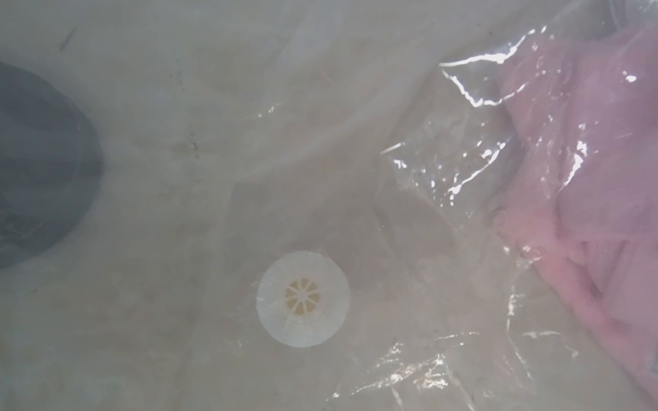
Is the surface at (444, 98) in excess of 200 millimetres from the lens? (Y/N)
Y
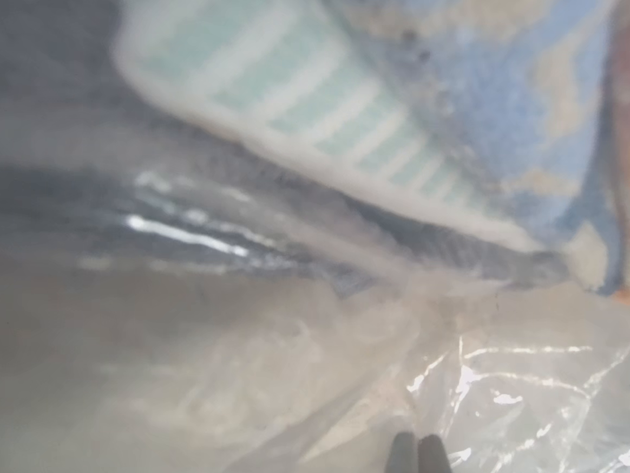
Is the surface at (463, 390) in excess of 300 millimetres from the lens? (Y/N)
N
